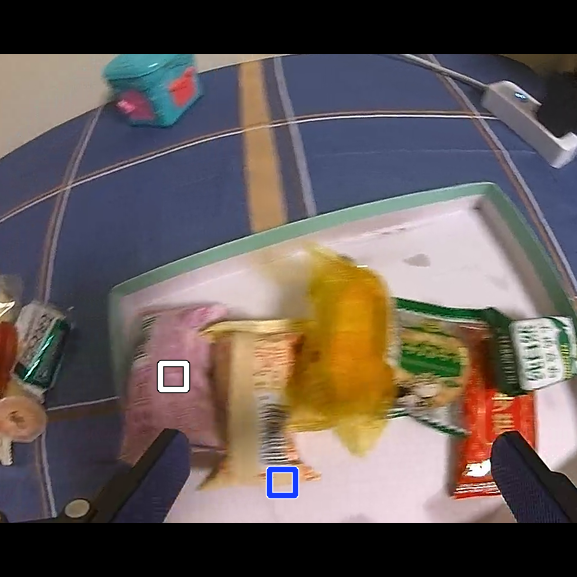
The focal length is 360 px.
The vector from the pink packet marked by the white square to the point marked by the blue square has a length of 7.9 cm.
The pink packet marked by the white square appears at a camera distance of 17.6 cm.
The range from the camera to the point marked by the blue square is 16.9 cm.
